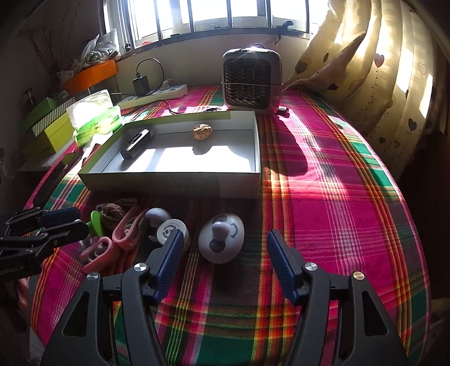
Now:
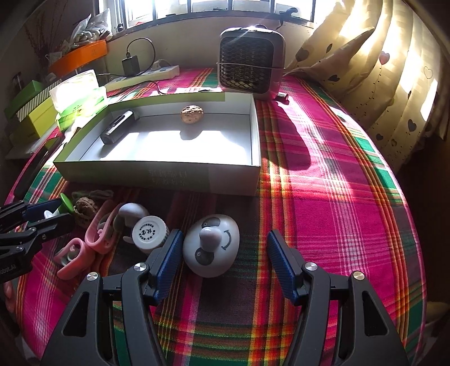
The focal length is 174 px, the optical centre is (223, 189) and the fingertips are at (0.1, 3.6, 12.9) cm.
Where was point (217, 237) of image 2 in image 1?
[226, 229]
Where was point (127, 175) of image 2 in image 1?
[149, 185]
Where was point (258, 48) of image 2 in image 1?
[257, 67]
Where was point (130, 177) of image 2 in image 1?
[152, 186]
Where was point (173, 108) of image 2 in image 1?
[185, 127]
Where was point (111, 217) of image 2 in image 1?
[137, 220]
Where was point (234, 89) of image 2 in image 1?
[238, 107]
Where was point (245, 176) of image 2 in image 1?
[249, 182]
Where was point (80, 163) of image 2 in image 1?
[103, 174]
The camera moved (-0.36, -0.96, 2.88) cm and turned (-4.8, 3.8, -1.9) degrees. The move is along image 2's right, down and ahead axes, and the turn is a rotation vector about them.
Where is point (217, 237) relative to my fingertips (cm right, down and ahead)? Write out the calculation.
Same point in image 1: (226, 229)
Lens distortion: small
With the camera's turn undone = (226, 229) rotated by (4.8, -3.8, 1.9) degrees = (213, 214)
Shift in y = 214 - 237 = -23 px
Pixels from centre = 214 - 189 = 25 px
Depth = (focal length * move down - pixels from centre * move ahead) / shift = (174 * (-0.96) - 25 * 2.88) / (-23) = (-167.04 - 72) / (-23) = -239.04 / (-23) = 10.4 cm
Right of the camera = (x - centre x) * depth / focal length = (217 - 223) * 10.4 / 174 = -0.4 cm
Down from the camera = (y - centre y) * depth / focal length = (237 - 189) * 10.4 / 174 = 2.9 cm
Offset = (right, down, depth) - fingertips = (-0.4, 2.9, 10.4) - (0.1, 3.6, 12.9) = (-0.5, -0.7, -2.5) cm
Would closing now pinch that exact spot? maybe
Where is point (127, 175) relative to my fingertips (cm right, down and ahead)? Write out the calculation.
Same point in image 1: (149, 185)
Lens distortion: too large to triangulate
Depth ~ 13.8 cm
Right of the camera ~ -8.6 cm
Down from the camera ~ -1.2 cm
Offset = (right, down, depth) - fingertips = (-8.6, -1.2, 13.8) - (0.1, 3.6, 12.9) = (-8.7, -4.8, 0.9) cm
Would closing now pinch that exact spot? no
